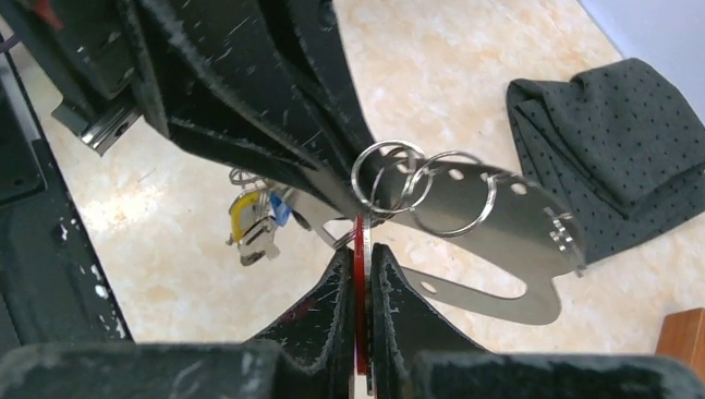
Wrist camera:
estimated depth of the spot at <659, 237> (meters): 0.537
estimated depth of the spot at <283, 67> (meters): 0.118
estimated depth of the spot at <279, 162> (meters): 0.165
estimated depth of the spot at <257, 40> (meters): 0.107
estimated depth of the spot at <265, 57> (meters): 0.112
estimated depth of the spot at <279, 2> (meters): 0.109
